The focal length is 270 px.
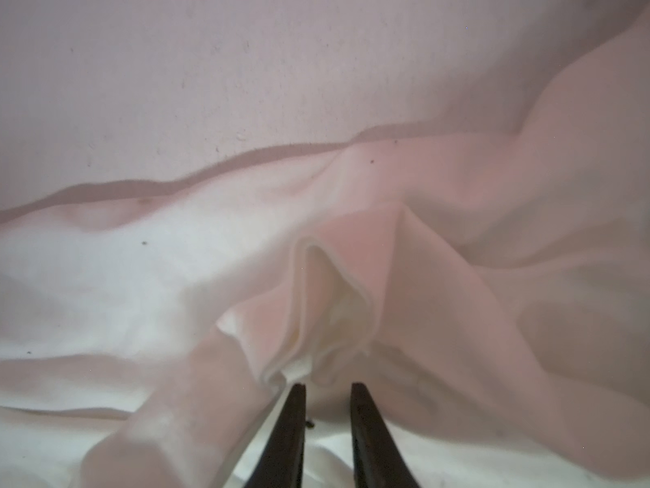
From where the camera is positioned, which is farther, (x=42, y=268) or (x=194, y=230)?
(x=42, y=268)

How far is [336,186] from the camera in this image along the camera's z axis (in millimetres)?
112

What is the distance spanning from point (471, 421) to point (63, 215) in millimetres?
222

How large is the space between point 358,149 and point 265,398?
9.3 cm

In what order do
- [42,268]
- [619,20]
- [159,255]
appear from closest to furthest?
[619,20], [159,255], [42,268]

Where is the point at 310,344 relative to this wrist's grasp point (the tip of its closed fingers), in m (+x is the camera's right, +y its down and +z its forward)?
(-0.004, -0.017, 0.001)

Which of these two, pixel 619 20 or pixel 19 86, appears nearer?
pixel 619 20

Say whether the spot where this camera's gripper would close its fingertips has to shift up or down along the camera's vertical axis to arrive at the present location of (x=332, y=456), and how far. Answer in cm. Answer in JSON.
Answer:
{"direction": "down", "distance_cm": 3.2}

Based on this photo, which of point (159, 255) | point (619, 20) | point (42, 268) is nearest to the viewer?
point (619, 20)

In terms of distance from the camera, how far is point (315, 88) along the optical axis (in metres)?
0.118

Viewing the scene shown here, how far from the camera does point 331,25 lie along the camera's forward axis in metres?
0.115

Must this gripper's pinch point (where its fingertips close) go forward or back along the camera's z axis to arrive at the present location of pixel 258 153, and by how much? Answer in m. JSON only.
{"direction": "forward", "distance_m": 0.031}

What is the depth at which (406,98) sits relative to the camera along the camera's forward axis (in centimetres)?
10.8

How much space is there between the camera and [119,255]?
0.142m

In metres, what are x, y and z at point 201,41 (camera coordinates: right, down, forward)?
(-0.060, -0.092, 0.133)

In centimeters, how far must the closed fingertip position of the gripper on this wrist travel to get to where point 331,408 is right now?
1.5

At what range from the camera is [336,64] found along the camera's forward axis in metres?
0.115

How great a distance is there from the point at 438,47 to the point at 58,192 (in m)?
0.215

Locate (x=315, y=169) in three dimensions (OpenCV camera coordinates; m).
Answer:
(-0.004, -0.030, 0.118)

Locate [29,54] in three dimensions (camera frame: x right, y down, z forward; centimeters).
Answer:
(-18.0, -10.9, 16.7)

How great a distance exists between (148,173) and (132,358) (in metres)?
0.092

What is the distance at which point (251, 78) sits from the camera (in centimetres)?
12.6

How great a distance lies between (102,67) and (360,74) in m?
0.145

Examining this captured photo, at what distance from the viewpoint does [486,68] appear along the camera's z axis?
10.0 cm

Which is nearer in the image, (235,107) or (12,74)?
(235,107)

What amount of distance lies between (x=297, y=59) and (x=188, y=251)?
0.315 ft

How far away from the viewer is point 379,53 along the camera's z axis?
0.110 m
